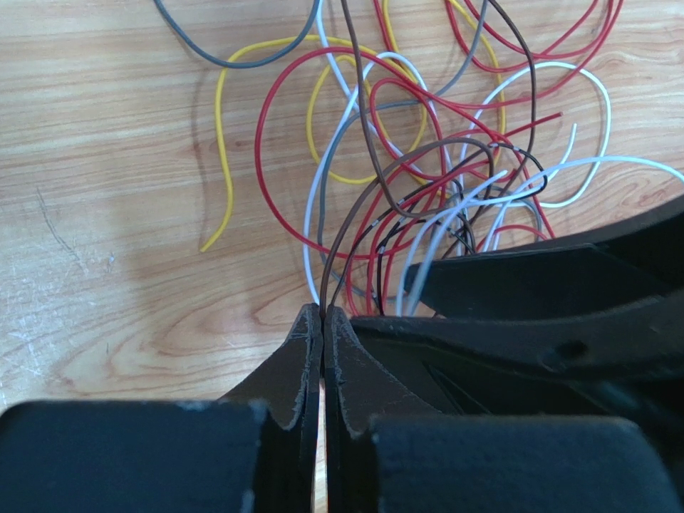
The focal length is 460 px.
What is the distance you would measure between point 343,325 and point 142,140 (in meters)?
0.10

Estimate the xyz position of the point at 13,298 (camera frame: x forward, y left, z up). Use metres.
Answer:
(0.150, 0.110, -0.014)

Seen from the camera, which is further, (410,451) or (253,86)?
(253,86)

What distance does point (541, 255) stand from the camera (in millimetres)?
143

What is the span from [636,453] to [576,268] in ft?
0.39

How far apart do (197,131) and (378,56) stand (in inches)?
3.22

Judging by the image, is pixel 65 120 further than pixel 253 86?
No

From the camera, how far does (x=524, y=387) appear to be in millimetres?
108

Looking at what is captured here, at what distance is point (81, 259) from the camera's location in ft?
0.52

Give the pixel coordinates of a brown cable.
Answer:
[328,266]

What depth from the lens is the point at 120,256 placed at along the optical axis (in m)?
0.16

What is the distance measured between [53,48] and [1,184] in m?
0.05

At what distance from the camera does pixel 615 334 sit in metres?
0.09

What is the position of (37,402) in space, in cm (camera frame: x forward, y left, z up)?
(3.2, 2.2, -1.1)

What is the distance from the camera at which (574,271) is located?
139 millimetres

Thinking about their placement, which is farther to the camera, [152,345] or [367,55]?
[367,55]

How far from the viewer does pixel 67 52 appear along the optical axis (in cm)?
14.8

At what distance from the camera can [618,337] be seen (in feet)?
0.28
